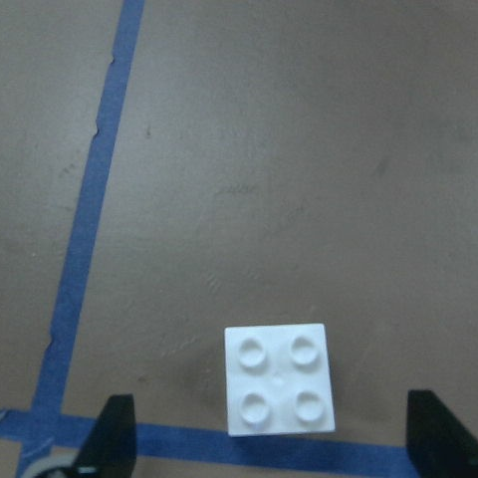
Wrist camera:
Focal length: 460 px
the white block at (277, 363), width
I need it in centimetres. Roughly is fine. 3 cm
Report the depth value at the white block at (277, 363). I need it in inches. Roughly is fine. 6 in
